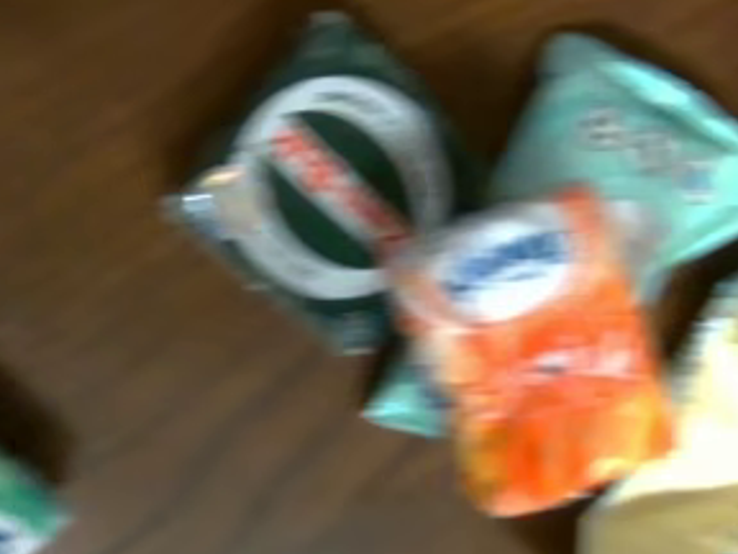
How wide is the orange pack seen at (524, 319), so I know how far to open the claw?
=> 2.0 inches.
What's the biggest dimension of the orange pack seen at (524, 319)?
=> 2.9 inches.
